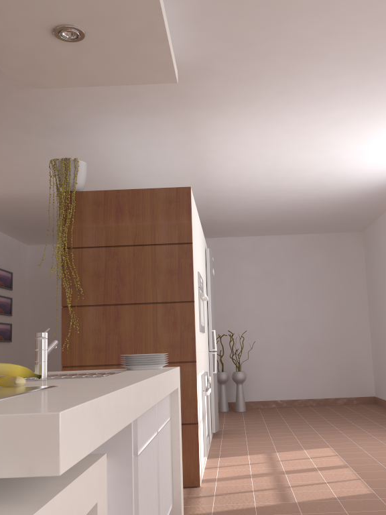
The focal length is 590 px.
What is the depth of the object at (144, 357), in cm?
292.8
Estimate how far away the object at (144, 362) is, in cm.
292.5
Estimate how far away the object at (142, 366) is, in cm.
292.2
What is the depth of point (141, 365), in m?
2.914
